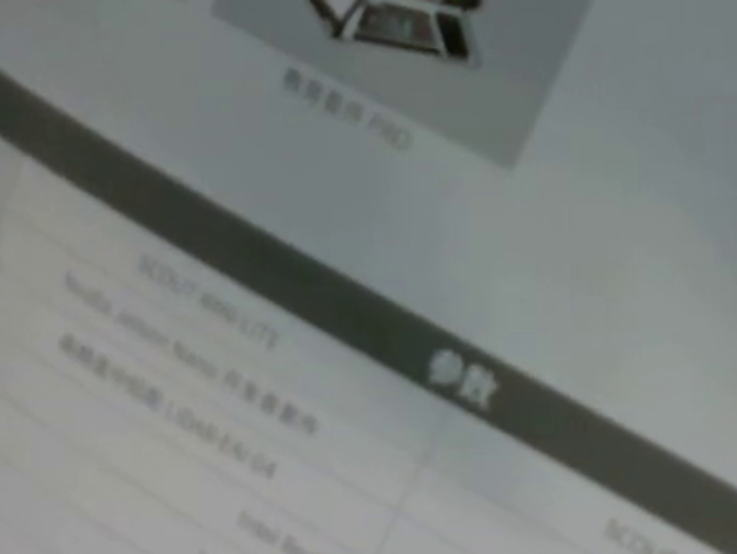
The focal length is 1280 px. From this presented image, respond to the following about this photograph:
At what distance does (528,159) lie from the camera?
161mm

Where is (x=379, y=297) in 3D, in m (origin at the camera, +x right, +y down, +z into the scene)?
(0.001, 0.003, 0.169)

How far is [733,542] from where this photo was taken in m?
0.154

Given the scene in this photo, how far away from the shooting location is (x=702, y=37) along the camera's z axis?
0.508ft

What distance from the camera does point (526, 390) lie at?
0.162 m

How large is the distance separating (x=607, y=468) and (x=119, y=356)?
0.072 metres

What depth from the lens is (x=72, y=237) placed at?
0.616 feet

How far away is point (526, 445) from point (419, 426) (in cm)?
1.5

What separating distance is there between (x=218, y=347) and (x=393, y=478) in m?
0.031

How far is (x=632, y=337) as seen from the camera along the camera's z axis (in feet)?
0.518

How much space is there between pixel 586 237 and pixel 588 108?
16 mm

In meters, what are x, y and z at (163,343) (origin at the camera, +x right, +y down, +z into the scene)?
(-0.029, 0.009, 0.183)

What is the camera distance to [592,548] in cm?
16.0

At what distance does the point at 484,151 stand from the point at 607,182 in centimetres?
1.6

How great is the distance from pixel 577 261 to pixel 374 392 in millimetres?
33

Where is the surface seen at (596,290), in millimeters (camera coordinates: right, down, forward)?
(28, 2, 159)

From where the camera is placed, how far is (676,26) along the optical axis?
6.13 inches

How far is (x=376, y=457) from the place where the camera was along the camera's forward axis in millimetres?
171
